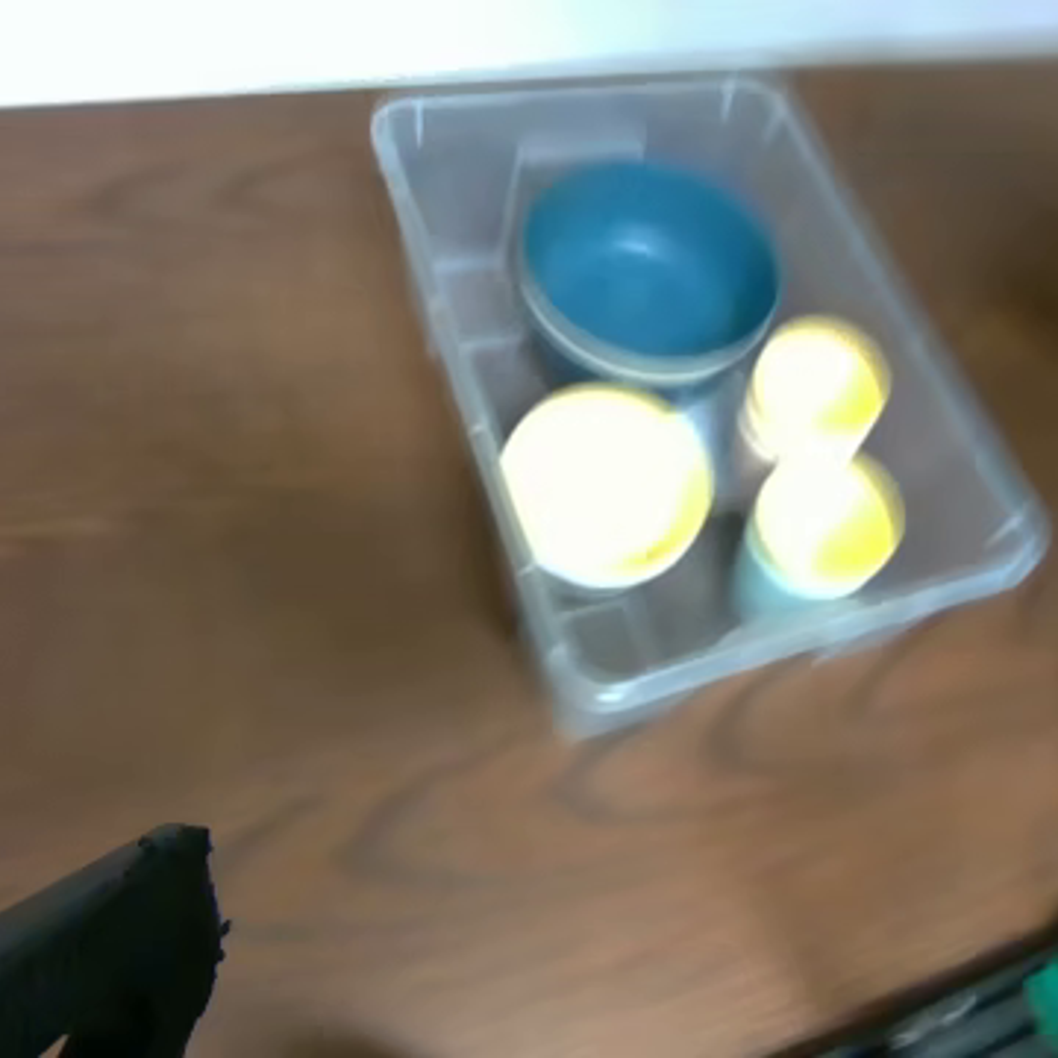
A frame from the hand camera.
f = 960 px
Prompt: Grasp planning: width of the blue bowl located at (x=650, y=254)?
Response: 6.6in

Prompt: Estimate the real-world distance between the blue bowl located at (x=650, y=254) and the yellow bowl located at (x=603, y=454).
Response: 6.8in

